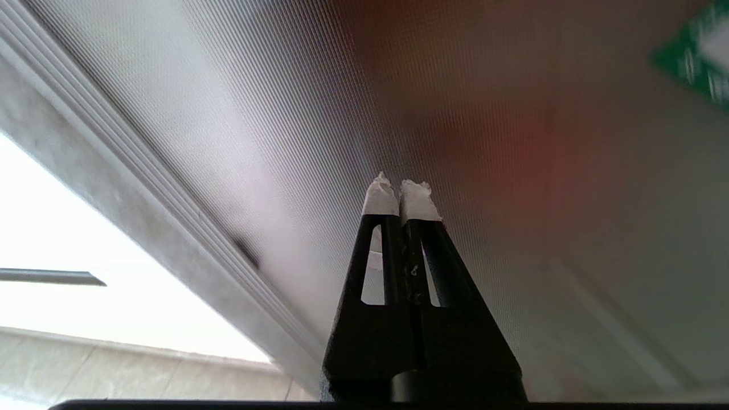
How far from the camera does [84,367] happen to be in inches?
69.72

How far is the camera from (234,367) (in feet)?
4.945

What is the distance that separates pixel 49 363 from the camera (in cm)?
183.9

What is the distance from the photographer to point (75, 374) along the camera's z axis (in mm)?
1763

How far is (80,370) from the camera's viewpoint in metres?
1.768

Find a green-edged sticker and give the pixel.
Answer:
(692, 54)

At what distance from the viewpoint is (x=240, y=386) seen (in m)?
1.451

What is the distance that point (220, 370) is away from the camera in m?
1.522
